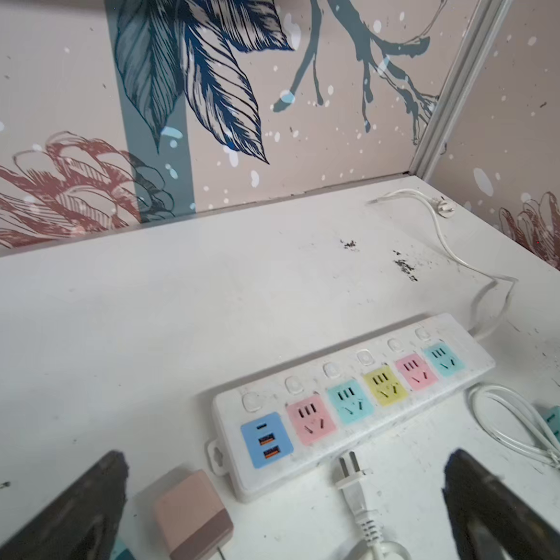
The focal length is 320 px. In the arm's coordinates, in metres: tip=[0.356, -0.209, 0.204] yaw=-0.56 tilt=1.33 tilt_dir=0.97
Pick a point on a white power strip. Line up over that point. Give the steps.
White power strip: pixel (293, 417)
Where the gripper would land: below the image
Gap right in the image ≈ 0.036 m
Gap up in the image ≈ 0.099 m
Image right, in the arm's axes = (cos(yaw), sin(yaw)) = (cos(-0.56), sin(-0.56)) = (0.847, -0.531)
Image up, in the arm's axes = (-sin(yaw), cos(yaw)) = (0.531, 0.847)
Move = gap right * image right + gap up * image up = 0.036 * (0.847, -0.531) + 0.099 * (0.531, 0.847) = (0.083, 0.065) m
Goal = tip + move = (0.356, -0.209) + (0.083, 0.065) = (0.439, -0.144) m
Distance to move = sqrt(0.083^2 + 0.065^2) = 0.105 m
Lined up before the move (within 0.02 m)? 0.105 >= 0.02, so no
